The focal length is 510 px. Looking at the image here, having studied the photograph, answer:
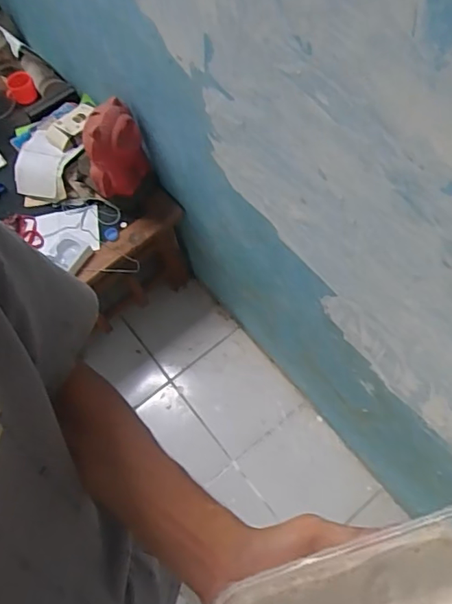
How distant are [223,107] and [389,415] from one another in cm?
72.3

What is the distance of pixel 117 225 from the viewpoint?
1.37m

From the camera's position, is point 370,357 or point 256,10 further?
point 370,357

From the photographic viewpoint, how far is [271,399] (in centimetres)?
162.9

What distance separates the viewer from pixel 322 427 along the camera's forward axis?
1577mm

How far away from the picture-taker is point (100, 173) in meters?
1.34

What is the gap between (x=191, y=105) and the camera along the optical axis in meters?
0.94

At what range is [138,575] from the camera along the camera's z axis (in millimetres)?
543

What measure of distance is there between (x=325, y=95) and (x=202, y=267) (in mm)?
1069

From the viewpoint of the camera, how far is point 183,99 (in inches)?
37.69

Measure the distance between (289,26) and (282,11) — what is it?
0.059ft

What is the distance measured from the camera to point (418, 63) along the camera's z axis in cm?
46.9

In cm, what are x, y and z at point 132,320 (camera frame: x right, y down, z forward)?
(-31.1, 5.9, 170.8)

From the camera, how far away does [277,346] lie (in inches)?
60.14

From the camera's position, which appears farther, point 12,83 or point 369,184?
point 12,83

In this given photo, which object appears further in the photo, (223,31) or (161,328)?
(161,328)

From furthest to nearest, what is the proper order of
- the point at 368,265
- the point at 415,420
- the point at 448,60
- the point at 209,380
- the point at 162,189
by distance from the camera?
the point at 209,380
the point at 162,189
the point at 415,420
the point at 368,265
the point at 448,60

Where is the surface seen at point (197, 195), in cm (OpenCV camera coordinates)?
(-7.2, -26.7, 126.6)

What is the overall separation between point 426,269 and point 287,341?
2.431ft

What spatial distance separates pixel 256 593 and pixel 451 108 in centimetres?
43.1

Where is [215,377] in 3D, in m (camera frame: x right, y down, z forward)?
(-0.034, 0.241, 1.669)

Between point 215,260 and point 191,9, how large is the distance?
80.9cm

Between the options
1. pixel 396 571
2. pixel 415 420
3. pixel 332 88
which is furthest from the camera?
pixel 415 420
